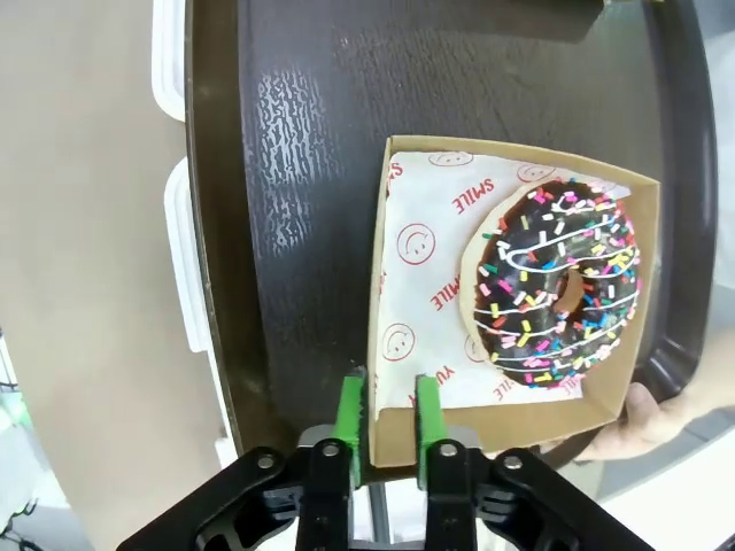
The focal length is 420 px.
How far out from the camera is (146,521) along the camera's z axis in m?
0.421

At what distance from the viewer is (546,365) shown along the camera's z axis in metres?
0.154

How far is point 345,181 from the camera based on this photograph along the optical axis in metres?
0.186

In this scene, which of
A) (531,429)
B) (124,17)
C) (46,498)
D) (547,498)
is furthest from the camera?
(46,498)

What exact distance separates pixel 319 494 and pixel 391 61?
178 millimetres

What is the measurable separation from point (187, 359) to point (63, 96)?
0.305 meters

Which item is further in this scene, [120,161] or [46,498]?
[46,498]

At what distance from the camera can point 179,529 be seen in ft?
0.232

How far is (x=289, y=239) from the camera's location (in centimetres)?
18.5

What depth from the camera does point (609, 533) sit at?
0.214 feet

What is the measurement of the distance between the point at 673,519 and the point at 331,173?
3.406ft

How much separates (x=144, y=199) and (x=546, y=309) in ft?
1.167

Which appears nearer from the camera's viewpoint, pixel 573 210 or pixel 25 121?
pixel 573 210

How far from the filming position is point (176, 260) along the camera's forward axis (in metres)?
0.342

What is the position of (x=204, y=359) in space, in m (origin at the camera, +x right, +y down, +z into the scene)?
(-0.164, 0.074, 0.391)

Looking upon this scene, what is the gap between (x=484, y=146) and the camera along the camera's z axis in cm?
14.6

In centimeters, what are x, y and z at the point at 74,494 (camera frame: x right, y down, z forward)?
(-38.6, 27.3, 39.8)

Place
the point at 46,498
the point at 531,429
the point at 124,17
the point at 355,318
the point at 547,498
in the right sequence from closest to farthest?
the point at 547,498 < the point at 531,429 < the point at 355,318 < the point at 124,17 < the point at 46,498

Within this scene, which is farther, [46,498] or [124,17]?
[46,498]

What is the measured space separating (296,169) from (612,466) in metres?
0.714

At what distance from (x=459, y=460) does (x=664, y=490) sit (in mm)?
853

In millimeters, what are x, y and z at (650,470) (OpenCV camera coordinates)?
(527, 345, 600)

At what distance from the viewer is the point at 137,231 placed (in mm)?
354
